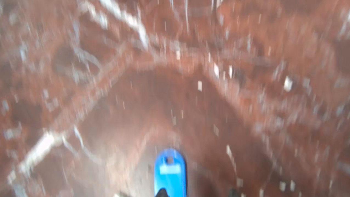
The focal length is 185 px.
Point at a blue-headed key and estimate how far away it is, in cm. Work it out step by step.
Location: (170, 175)
Edge pixels: (153, 186), (187, 186)
Size in the image = 187 - 153 = 34 px
Physical size ≈ 2.3 cm
Depth = focal length × physical size / size in the image = 185 × 2.3 / 34 = 12.5 cm
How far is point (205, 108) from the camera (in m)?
0.14
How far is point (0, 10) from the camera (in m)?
0.19
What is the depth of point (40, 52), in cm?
16.9
